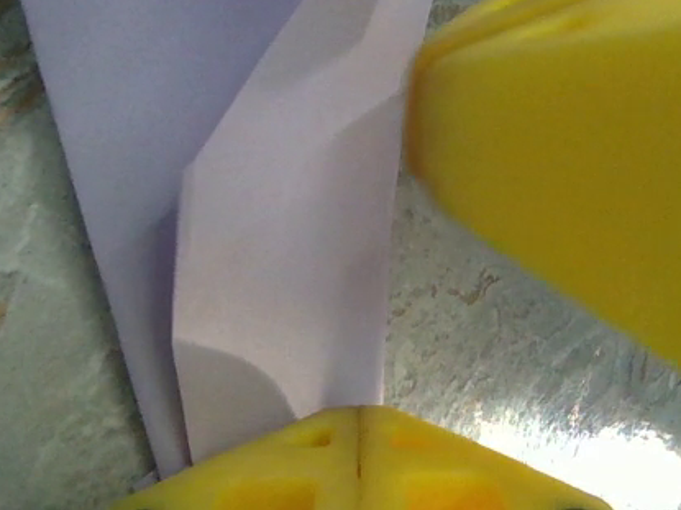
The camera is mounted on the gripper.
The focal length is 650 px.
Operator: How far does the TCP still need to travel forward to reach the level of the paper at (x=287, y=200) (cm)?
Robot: 0.9
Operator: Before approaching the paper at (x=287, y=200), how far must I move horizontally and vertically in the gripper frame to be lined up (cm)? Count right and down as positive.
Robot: -0.9, -3.5
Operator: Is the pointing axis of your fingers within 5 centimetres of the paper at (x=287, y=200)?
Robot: Yes.
